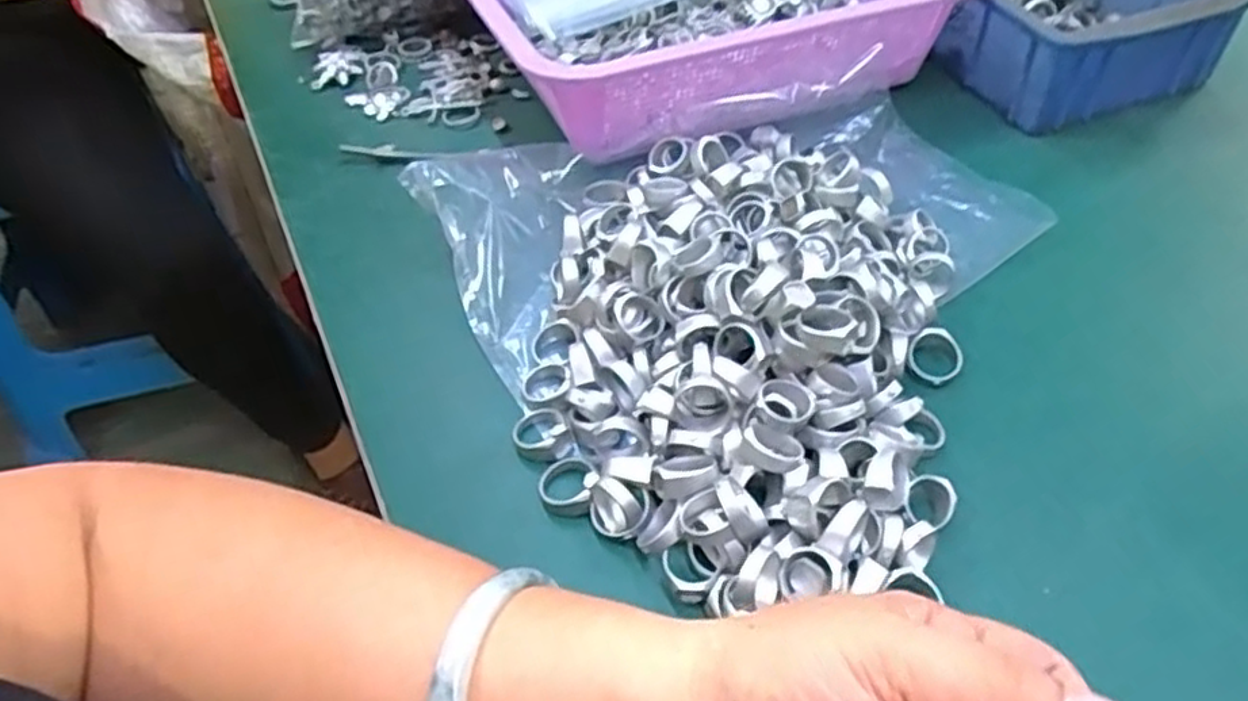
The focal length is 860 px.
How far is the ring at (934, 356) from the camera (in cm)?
40.7
